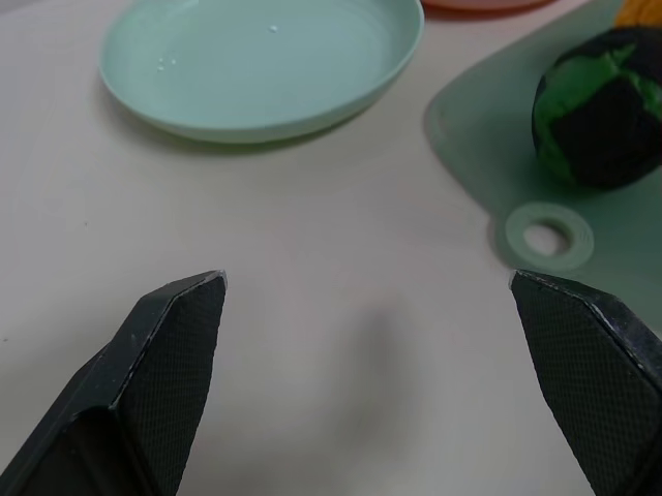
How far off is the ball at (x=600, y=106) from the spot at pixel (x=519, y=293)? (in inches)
About 3.8 in apart.
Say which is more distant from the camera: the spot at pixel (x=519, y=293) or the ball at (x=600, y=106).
That's the ball at (x=600, y=106).
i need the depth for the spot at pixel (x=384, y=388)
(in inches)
I'd estimate 5.5 in.
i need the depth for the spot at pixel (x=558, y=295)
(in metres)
It's 0.080 m away.
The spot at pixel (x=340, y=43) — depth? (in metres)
It's roughly 0.264 m from the lens.
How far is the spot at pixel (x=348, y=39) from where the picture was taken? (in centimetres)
Its depth is about 26.5 cm.
